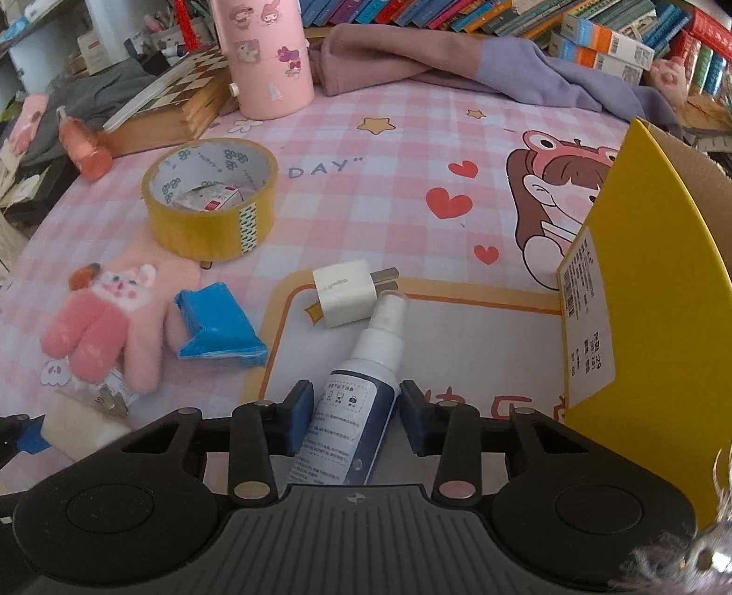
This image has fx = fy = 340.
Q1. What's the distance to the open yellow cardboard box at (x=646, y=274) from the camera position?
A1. 10 cm from the camera.

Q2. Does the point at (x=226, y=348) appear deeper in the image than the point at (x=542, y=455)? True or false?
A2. true

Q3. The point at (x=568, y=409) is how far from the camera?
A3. Roughly 15 cm.

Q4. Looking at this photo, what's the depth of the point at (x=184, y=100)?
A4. Roughly 28 cm.

